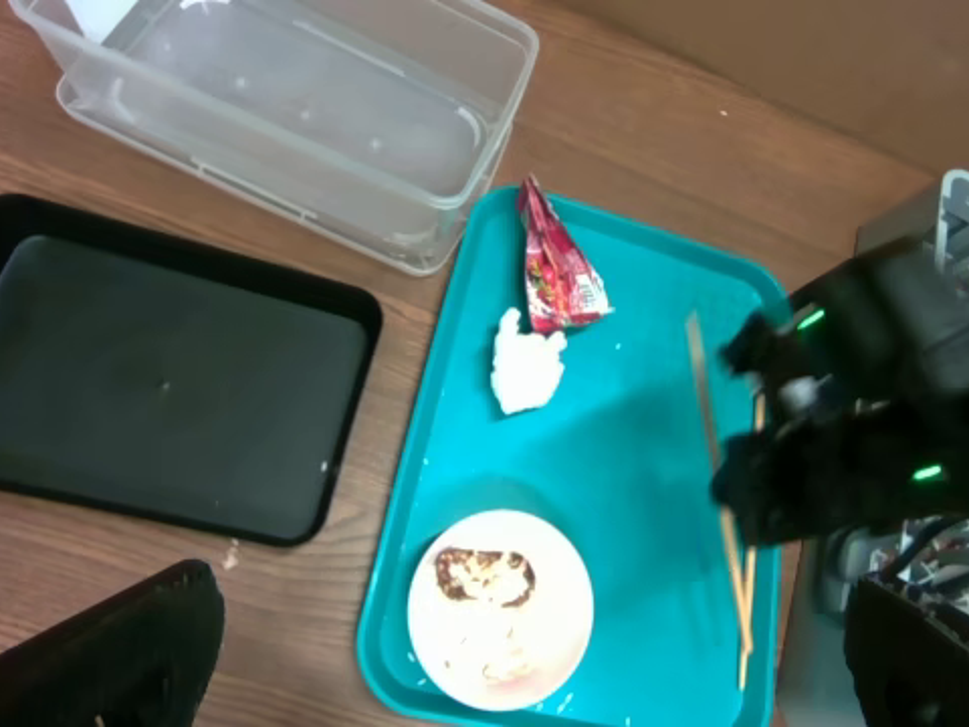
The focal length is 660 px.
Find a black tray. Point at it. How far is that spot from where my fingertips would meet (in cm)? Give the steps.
Where the fingertips would meet: at (530, 598), depth ≈ 9.5 cm
Black tray: at (120, 364), depth ≈ 44.5 cm
Forward = object depth − fingertip depth = 44.5 − 9.5 = 35.0 cm
Right of the fingertips ≈ -28.4 cm
Down from the fingertips ≈ -3.5 cm
Total distance = √(forward² + right² + down²) = √(35.0² + (-28.4)² + (-3.5)²) = 45.2 cm
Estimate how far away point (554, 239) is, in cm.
52.9
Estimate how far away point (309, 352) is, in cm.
48.3
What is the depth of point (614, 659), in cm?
47.1
